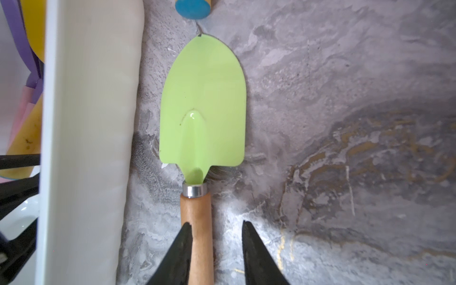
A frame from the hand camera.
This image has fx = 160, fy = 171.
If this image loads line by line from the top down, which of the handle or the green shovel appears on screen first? the green shovel
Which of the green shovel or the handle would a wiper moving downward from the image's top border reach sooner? the green shovel
